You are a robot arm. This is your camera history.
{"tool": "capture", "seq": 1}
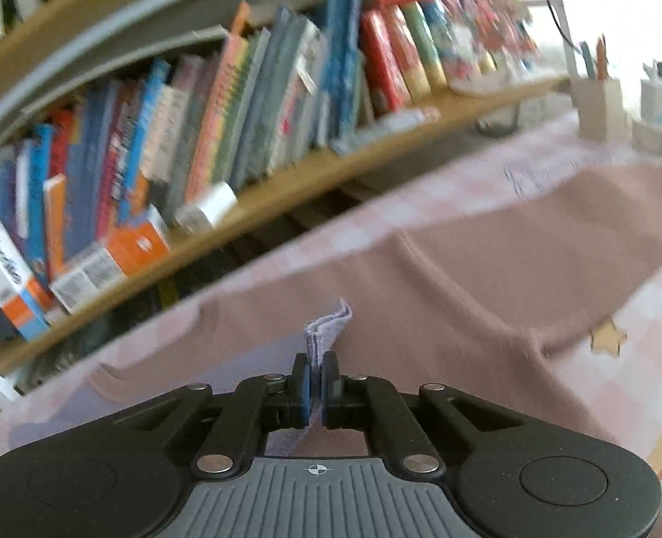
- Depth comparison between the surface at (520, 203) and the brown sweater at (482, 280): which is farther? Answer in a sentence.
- Of the surface at (520, 203) and the brown sweater at (482, 280), the one farther from the camera is the surface at (520, 203).
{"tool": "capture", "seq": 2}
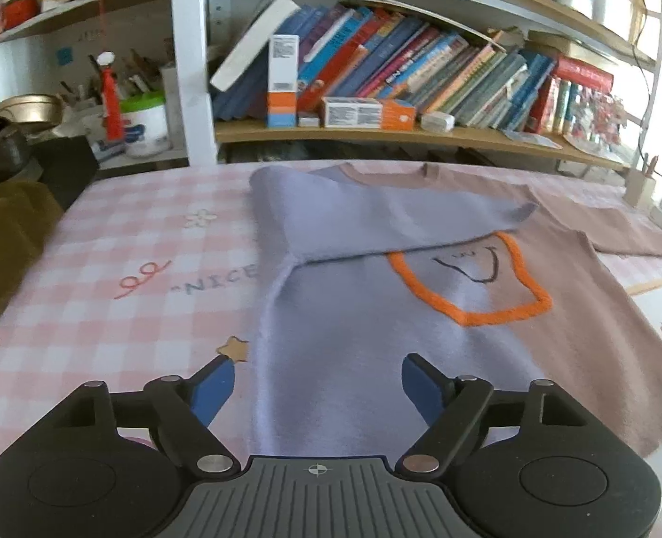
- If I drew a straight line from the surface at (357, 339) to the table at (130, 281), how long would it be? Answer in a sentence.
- The distance separating the surface at (357, 339) and the table at (130, 281) is roughly 0.207 meters.
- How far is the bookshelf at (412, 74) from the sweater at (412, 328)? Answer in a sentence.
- The actual distance between the bookshelf at (412, 74) and the sweater at (412, 328) is close to 0.471 meters.
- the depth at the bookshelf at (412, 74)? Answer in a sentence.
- The camera depth at the bookshelf at (412, 74) is 0.520 meters.
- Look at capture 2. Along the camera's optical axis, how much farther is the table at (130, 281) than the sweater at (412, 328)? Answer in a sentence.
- The extra depth of the table at (130, 281) over the sweater at (412, 328) is 0.039 meters.
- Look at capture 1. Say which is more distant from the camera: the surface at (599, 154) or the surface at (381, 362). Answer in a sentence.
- Of the surface at (599, 154) and the surface at (381, 362), the one sitting further away is the surface at (599, 154).
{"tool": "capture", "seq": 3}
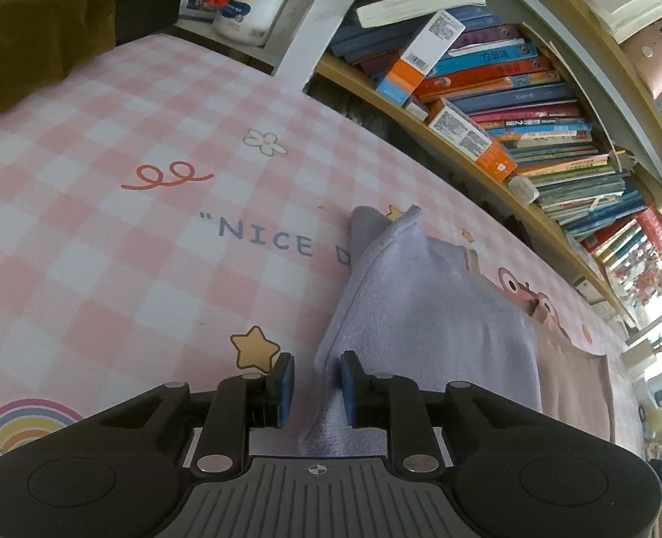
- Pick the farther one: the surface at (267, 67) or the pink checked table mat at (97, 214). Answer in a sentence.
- Ranking the surface at (267, 67) and the pink checked table mat at (97, 214) by depth, the farther comes out as the surface at (267, 67).
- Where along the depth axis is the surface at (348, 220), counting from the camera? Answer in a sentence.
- From the lens, the surface at (348, 220) is about 0.276 meters away.
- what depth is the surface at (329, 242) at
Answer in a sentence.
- Relative to the camera, the surface at (329, 242) sits at a depth of 0.248 meters.
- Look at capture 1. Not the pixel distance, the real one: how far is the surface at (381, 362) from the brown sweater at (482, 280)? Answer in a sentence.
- The brown sweater at (482, 280) lies at a distance from the surface at (381, 362) of about 0.084 meters.
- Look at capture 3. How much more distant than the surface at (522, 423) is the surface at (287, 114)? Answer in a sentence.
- Relative to the surface at (522, 423), the surface at (287, 114) is further back by 0.266 meters.
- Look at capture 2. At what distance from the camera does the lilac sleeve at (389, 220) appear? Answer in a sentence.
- The distance between the lens and the lilac sleeve at (389, 220) is 0.353 meters.
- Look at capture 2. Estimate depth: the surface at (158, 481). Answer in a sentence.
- Measured from the camera, the surface at (158, 481) is 0.049 meters away.
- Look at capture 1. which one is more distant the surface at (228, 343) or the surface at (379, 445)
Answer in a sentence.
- Comparing the surface at (379, 445) and the surface at (228, 343), the more distant object is the surface at (228, 343).
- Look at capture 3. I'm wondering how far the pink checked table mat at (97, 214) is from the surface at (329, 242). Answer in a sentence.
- The pink checked table mat at (97, 214) lies at a distance from the surface at (329, 242) of about 0.154 meters.
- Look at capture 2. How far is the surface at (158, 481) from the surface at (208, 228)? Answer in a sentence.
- The straight-line distance between the surface at (158, 481) and the surface at (208, 228) is 0.324 meters.
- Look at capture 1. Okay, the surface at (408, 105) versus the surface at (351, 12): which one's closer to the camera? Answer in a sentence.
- Of the two, the surface at (408, 105) and the surface at (351, 12), the one nearest the camera is the surface at (351, 12).
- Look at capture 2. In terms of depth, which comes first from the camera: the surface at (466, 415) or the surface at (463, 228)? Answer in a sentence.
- Of the surface at (466, 415) and the surface at (463, 228), the lower depth value goes to the surface at (466, 415).
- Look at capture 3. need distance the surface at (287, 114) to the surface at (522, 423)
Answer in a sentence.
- The vector from the surface at (287, 114) to the surface at (522, 423) has a length of 0.343 meters.
